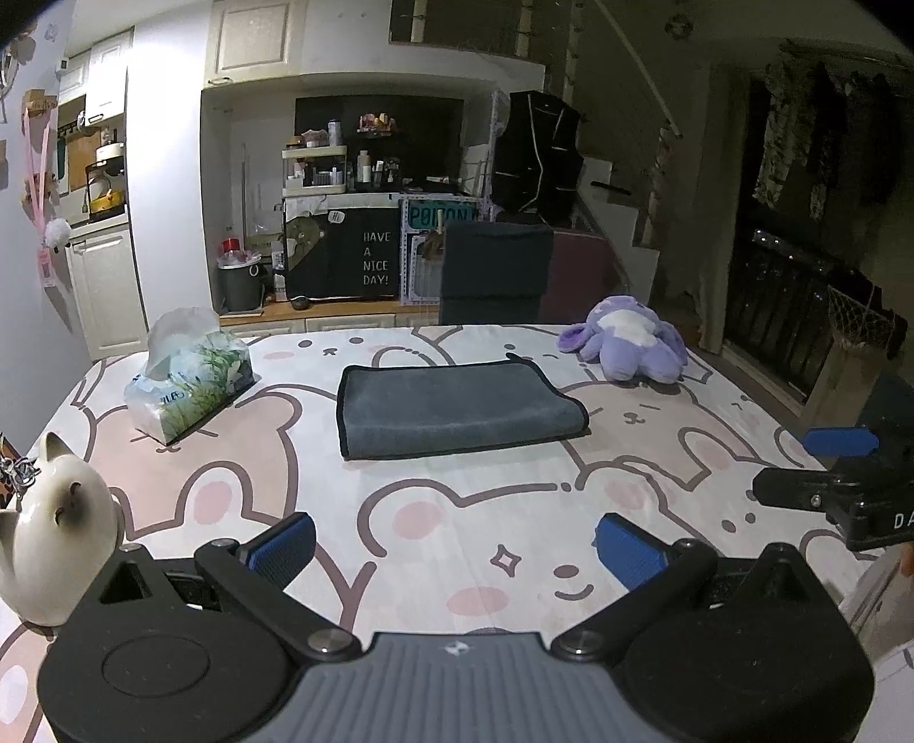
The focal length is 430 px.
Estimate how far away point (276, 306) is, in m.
2.17
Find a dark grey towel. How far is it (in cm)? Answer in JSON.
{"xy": [404, 411], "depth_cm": 52.7}
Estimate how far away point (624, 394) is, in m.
0.63
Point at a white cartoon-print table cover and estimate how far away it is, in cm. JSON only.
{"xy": [458, 543], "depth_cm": 38.0}
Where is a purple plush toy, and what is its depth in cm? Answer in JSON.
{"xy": [623, 331], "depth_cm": 67.7}
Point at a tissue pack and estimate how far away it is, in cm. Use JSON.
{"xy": [198, 364], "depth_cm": 47.2}
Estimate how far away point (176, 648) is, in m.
0.05
